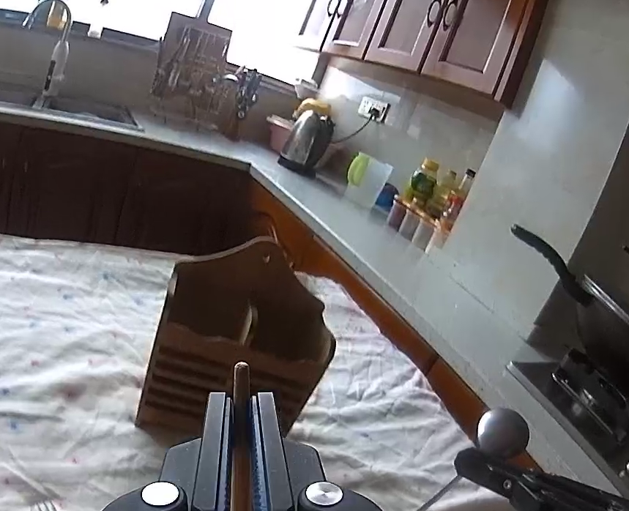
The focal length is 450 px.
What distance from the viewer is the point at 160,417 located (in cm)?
38.2

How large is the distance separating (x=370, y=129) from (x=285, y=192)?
3.007 feet

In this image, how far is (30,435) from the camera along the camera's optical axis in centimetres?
30.5

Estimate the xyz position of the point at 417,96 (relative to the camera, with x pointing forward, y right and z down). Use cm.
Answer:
(177.3, 43.9, -65.3)

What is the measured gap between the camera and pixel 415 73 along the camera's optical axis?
139.9cm

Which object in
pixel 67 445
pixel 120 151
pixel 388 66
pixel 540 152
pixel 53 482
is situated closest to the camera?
pixel 53 482

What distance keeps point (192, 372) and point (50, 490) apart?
157 millimetres

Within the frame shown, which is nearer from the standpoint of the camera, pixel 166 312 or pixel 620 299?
pixel 166 312

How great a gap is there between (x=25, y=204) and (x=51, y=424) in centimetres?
104.5

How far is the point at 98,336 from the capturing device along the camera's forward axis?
463 mm

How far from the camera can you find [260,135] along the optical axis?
1975 mm

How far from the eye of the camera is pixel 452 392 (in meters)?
0.702

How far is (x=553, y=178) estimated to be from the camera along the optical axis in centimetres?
101.1

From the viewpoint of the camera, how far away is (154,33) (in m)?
1.772

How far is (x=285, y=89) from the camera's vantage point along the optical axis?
209.2 cm

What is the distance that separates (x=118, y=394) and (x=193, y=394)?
0.089 meters

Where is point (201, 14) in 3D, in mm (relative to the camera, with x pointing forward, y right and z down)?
(1855, -477, -1127)

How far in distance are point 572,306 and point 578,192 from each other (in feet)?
0.889

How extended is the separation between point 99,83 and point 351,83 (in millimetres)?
1207

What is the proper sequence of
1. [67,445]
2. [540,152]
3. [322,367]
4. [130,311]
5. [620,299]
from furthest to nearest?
[540,152] → [620,299] → [130,311] → [322,367] → [67,445]

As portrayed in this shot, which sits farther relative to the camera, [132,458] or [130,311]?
[130,311]

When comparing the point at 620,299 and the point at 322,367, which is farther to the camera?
the point at 620,299

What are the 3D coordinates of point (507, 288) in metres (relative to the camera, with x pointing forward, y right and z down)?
(1.091, 0.497, 0.074)
